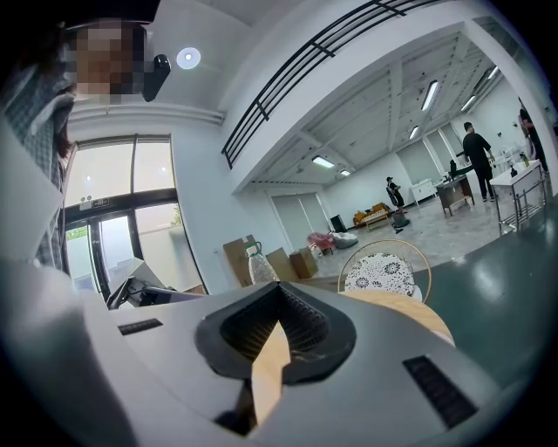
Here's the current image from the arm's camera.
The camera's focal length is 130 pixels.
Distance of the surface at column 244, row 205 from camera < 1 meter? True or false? false
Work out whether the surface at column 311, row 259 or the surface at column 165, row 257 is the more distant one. Of the two, the surface at column 311, row 259 and the surface at column 165, row 257, the farther is the surface at column 311, row 259.
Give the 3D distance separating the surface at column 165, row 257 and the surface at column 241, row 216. The real-world distance between the surface at column 165, row 257 and the surface at column 241, row 216 is approximately 1.73 meters.
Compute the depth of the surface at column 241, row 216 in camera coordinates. Judging by eye, the surface at column 241, row 216 is 2.86 meters from the camera.
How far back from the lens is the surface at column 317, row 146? The distance from the camera to the surface at column 317, row 146 is 2.42 meters.
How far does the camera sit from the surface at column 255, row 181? The surface at column 255, row 181 lies at roughly 3.40 meters from the camera.
